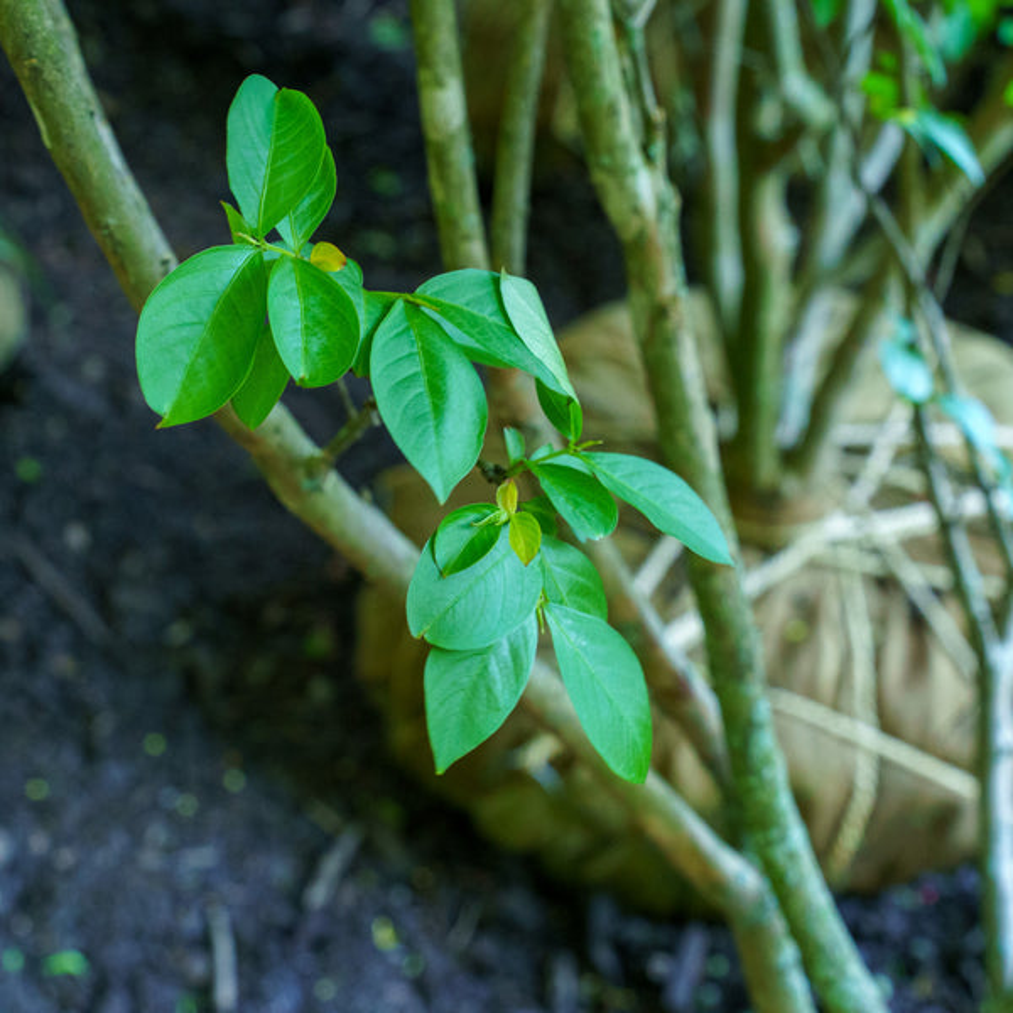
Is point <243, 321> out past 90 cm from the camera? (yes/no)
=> No
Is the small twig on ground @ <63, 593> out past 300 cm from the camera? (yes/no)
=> No
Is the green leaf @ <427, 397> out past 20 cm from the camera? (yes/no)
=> Yes
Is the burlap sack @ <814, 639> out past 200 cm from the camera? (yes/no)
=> No
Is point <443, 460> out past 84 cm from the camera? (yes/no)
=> No
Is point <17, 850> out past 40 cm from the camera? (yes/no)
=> Yes
